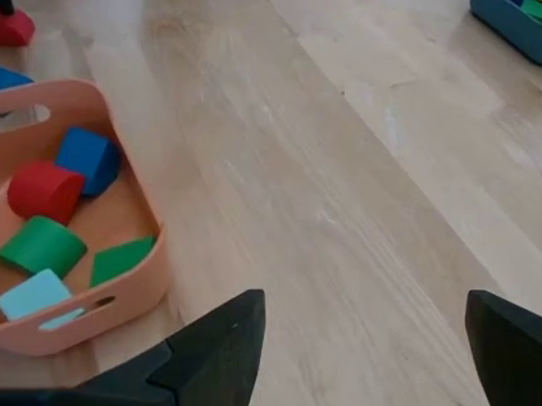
| the green half-round block at pixel column 44, row 247 depth value | 23.1 centimetres. |
| the green half-round block at pixel column 44, row 247 real width | 3.4 centimetres. |
| true distance the blue block at pixel column 89, row 155 to the red block at pixel column 46, row 186 | 3.3 centimetres. |
